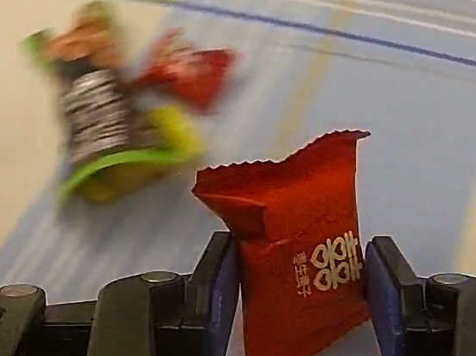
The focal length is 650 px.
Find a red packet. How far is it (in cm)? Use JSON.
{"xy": [292, 214], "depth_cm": 13.4}
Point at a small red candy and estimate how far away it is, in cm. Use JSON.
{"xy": [191, 74], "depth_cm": 24.0}
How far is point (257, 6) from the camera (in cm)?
28.2
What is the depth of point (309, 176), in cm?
14.0
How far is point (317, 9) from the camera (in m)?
0.28
